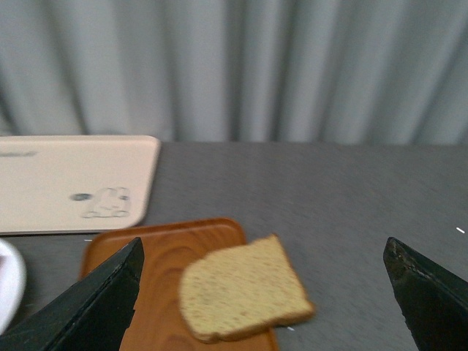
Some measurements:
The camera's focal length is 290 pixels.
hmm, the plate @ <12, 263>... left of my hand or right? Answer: To grasp the plate @ <12, 263>, the jaws have to slide left.
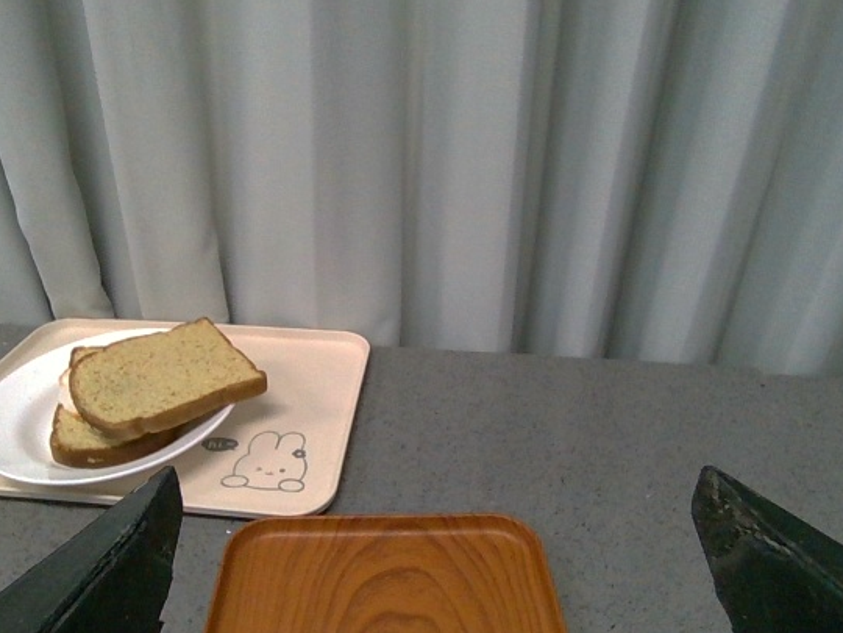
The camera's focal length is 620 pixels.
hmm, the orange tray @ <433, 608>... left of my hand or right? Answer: To grasp the orange tray @ <433, 608>, the jaws have to slide right.
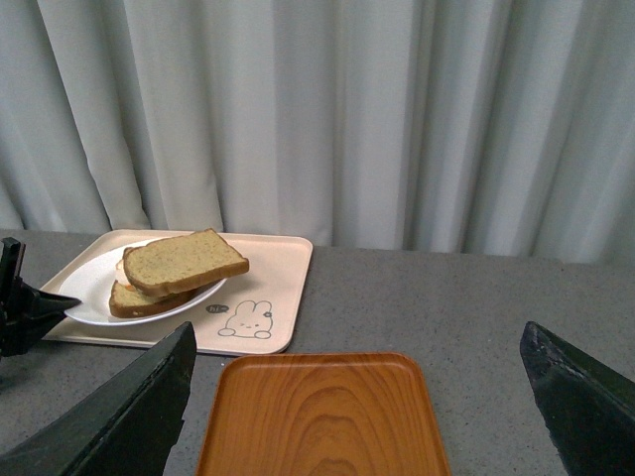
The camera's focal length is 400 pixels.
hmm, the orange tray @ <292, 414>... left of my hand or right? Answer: To grasp the orange tray @ <292, 414>, the jaws have to slide left.
